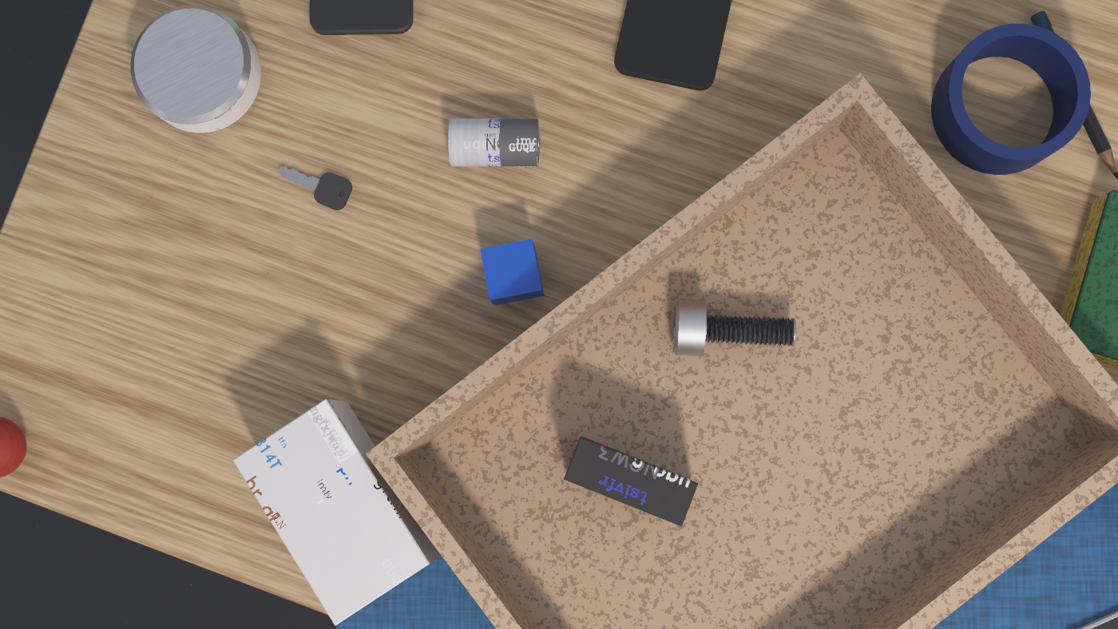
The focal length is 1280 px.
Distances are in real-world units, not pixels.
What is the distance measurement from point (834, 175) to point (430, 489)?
13.86 inches

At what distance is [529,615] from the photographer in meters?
0.868

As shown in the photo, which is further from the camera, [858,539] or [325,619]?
[325,619]

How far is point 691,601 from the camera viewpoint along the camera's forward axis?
869 millimetres

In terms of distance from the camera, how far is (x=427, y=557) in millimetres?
820

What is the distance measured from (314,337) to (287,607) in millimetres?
710

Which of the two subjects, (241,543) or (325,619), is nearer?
(241,543)

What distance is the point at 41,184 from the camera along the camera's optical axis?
0.921 metres

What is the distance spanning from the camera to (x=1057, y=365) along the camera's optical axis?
0.831 m

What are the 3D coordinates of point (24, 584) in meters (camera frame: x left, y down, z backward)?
(0.637, 0.322, -1.529)

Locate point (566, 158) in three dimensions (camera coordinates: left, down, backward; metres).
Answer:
(-0.005, -0.110, -0.908)

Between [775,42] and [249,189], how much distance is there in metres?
0.388

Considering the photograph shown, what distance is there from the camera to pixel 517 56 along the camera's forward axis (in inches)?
36.06

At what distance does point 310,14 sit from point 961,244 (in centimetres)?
47.8

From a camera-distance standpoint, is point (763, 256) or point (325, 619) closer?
point (763, 256)

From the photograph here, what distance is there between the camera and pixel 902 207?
2.917 ft

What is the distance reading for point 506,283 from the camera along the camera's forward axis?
86.5cm

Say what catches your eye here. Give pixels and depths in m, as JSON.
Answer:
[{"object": "key", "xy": [323, 187], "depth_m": 0.909}, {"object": "box", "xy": [335, 508], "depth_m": 0.819}]
